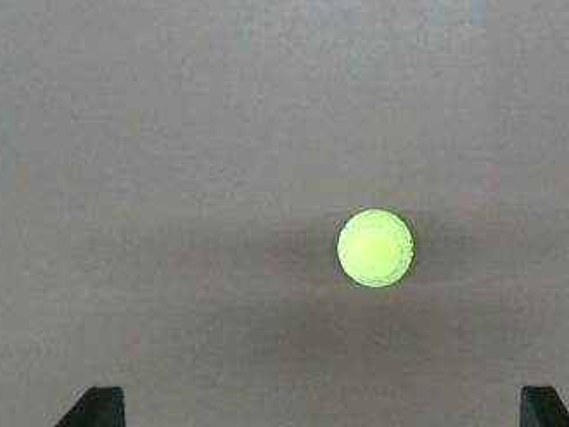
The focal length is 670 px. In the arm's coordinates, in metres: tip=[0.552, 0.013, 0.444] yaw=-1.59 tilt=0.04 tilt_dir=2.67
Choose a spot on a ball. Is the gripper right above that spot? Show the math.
Ball: pixel (376, 246)
Spot straight below the gripper: (364, 153)
Error right in the image ≈ 0.009 m
Error up in the image ≈ -0.073 m
Image right, in the arm's axes = (cos(yaw), sin(yaw)) = (cos(-1.59), sin(-1.59)) = (-0.019, -1.000)
Image up, in the arm's axes = (-sin(yaw), cos(yaw)) = (1.000, -0.019)
Move = error right × image right + error up × image up = 0.009 × (-0.019, -1.000) + (-0.073) × (1.000, -0.019) = (-0.073, -0.008) m
Target = tip + move = (0.552, 0.013) + (-0.073, -0.008) = (0.479, 0.005) m
Length of the move = √((-0.073)² + (-0.008)²) = 0.073 m
Lined up (within 0.02 m)? 0.073 ≥ 0.02, so no
